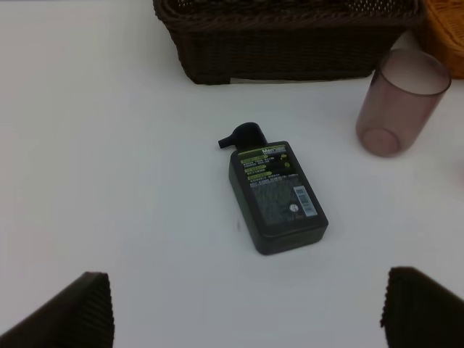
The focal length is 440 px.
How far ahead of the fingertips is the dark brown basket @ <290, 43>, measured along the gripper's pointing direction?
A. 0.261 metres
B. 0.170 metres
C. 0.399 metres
C
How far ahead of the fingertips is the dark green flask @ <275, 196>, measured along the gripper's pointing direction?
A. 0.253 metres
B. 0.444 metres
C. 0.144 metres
A
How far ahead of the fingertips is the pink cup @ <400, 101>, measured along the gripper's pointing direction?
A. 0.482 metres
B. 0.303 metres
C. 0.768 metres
B
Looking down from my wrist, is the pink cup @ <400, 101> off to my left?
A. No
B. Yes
A
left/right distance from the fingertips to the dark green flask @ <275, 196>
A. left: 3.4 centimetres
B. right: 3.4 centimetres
B
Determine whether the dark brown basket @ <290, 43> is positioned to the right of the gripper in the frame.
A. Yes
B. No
A
